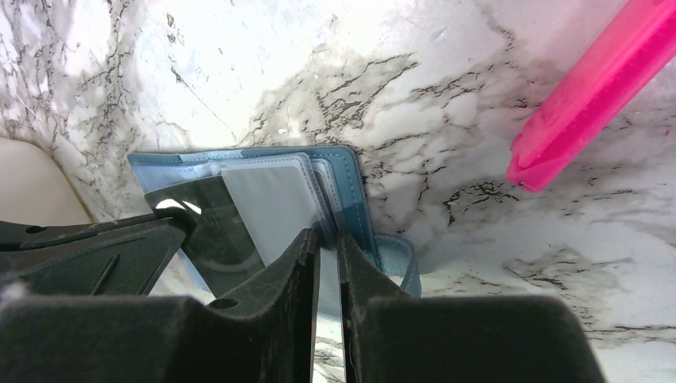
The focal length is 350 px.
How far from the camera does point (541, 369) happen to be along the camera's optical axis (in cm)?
2.9

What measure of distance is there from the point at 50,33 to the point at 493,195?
23.9 cm

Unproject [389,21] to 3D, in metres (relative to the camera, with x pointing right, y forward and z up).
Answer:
(0.015, 0.101, 0.051)

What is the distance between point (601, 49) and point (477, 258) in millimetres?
79

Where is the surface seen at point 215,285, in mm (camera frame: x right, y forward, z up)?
(-77, 212, -57)

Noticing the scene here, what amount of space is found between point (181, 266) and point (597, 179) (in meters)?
0.262

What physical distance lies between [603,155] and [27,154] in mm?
362

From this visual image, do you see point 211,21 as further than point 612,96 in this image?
Yes

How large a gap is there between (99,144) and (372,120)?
0.654ft

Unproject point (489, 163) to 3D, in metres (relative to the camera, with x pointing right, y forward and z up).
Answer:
(0.047, 0.108, 0.009)

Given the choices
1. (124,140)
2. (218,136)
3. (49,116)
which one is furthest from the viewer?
(49,116)

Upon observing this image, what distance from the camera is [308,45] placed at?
0.385 feet

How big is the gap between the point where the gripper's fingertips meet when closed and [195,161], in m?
0.082

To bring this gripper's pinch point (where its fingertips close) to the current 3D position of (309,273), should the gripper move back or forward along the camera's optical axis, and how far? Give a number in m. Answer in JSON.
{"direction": "back", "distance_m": 0.037}

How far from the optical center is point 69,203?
292 millimetres

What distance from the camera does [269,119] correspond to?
0.143 meters

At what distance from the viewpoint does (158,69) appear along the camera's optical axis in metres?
0.160

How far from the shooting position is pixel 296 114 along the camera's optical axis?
5.30 inches

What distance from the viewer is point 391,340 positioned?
0.102 ft

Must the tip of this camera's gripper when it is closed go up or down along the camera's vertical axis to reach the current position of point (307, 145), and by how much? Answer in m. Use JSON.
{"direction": "up", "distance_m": 0.038}

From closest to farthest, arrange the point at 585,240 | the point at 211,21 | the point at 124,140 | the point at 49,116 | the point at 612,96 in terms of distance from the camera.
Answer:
the point at 612,96
the point at 585,240
the point at 211,21
the point at 124,140
the point at 49,116

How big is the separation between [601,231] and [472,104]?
0.055 metres

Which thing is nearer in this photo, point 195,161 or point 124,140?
point 195,161

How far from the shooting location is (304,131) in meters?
0.137

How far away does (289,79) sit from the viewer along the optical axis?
128 mm

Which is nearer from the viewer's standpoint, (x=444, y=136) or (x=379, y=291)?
(x=379, y=291)

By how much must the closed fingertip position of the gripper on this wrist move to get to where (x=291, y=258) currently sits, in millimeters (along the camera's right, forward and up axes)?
(-10, -41, -1)
